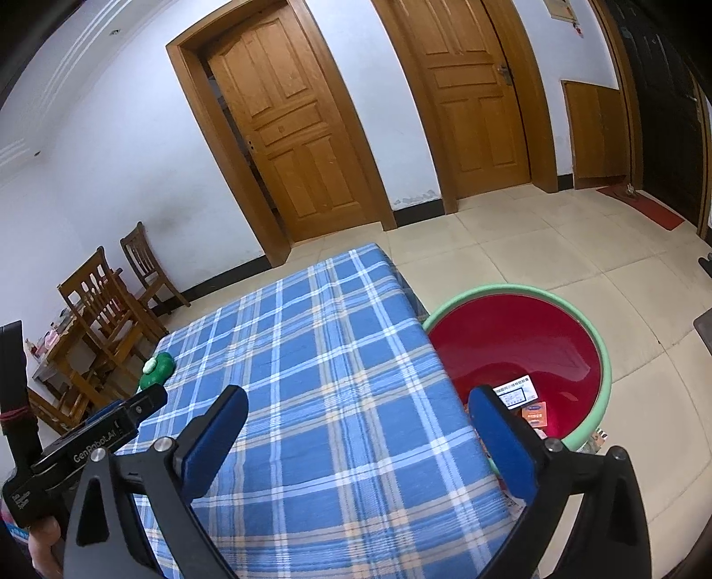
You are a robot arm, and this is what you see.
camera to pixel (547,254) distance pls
It's 110.9cm away.
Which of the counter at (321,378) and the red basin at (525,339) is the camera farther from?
It's the red basin.
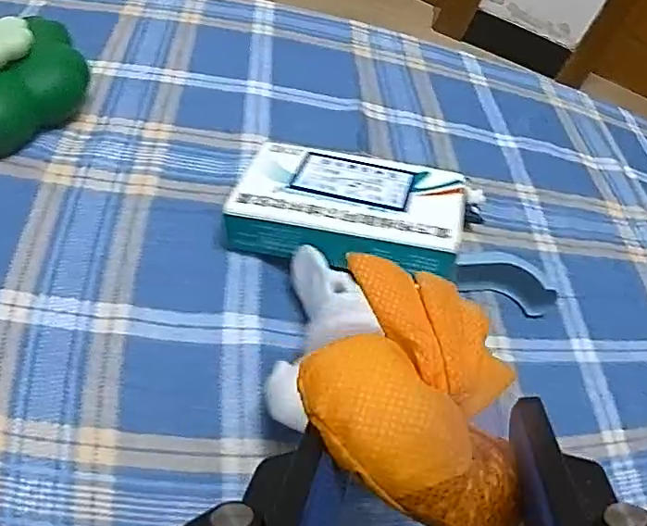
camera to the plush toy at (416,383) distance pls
It's 11.0cm away.
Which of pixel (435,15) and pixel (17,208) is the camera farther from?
It's pixel (435,15).
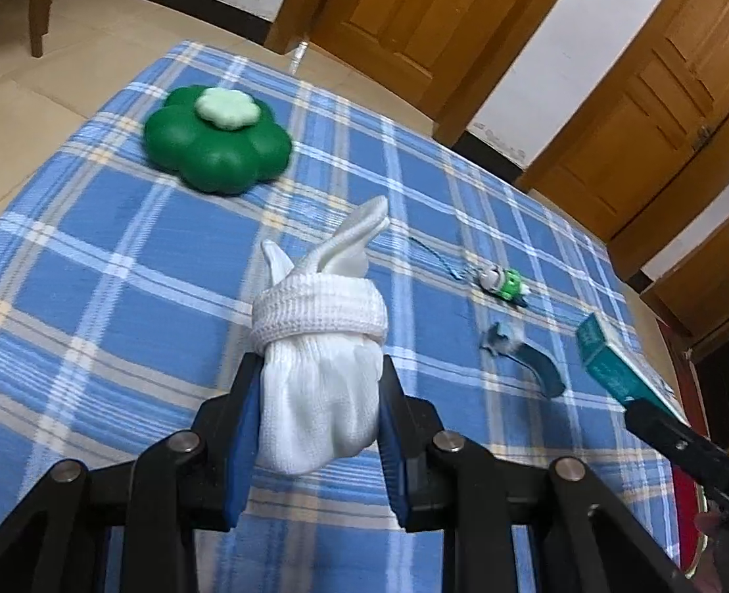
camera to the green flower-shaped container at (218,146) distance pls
It's 20.3cm away.
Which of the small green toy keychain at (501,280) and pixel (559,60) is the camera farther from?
It's pixel (559,60).
